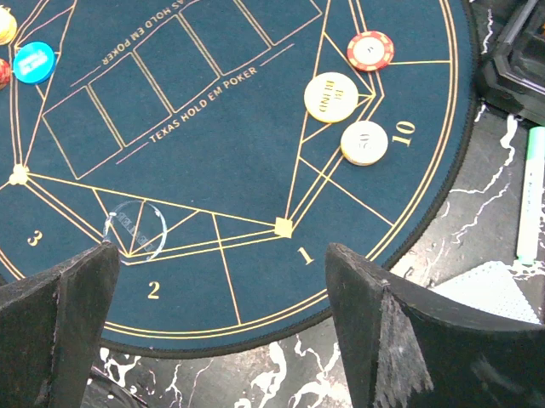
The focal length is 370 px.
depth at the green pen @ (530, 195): 342 mm
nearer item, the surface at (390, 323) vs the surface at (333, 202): the surface at (390, 323)
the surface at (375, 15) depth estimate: 380 mm
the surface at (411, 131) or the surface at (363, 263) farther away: the surface at (411, 131)
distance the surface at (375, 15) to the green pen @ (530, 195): 223 mm
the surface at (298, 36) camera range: 381 mm
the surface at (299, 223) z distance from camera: 350 mm
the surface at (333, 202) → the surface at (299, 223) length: 37 mm
